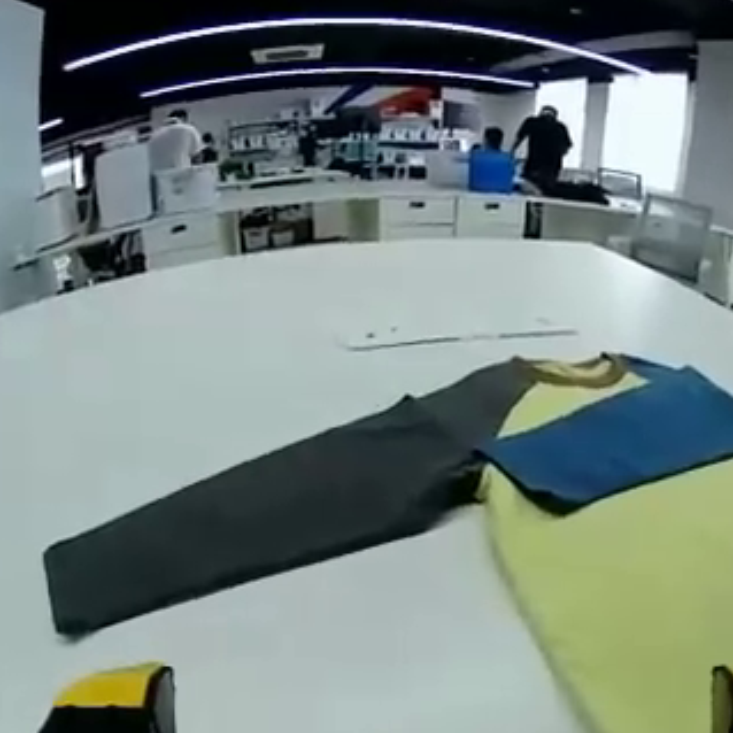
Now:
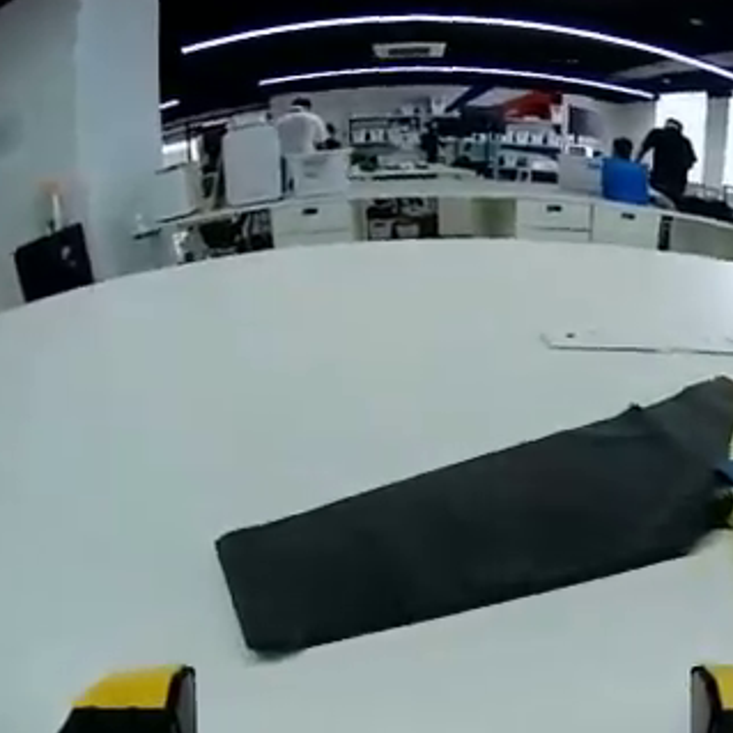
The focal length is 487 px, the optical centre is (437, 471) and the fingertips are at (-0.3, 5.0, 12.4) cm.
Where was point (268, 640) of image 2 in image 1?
[75, 624]
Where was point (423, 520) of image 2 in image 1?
[198, 518]
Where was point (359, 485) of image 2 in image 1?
[161, 492]
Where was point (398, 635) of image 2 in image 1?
[172, 614]
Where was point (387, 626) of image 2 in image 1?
[160, 606]
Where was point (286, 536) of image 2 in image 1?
[98, 541]
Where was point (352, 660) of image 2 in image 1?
[132, 635]
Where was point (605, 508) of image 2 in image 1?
[352, 495]
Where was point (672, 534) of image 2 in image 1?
[410, 513]
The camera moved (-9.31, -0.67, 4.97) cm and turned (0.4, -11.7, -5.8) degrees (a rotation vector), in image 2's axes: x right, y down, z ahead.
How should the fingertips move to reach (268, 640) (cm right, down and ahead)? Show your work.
Same point in image 1: (75, 624)
Lens distortion: too large to triangulate
Estimated depth ≈ 21.0 cm
Right of the camera ≈ -8.0 cm
Down from the camera ≈ 8.0 cm
Offset = (right, down, depth) - fingertips = (-8.0, 8.0, 21.0) - (-0.3, 5.0, 12.4) = (-7.7, 3.0, 8.6) cm
Between the fingers? no
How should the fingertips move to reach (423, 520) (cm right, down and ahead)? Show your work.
Same point in image 1: (198, 518)
Lens distortion: too large to triangulate
Estimated depth ≈ 27.8 cm
Right of the camera = (x - centre x) * depth / focal length = (423 - 437) * 27.8 / 487 = -0.8 cm
Down from the camera = (y - centre y) * depth / focal length = (520 - 471) * 27.8 / 487 = 2.8 cm
Offset = (right, down, depth) - fingertips = (-0.8, 2.8, 27.8) - (-0.3, 5.0, 12.4) = (-0.5, -2.2, 15.4) cm
Between the fingers? no
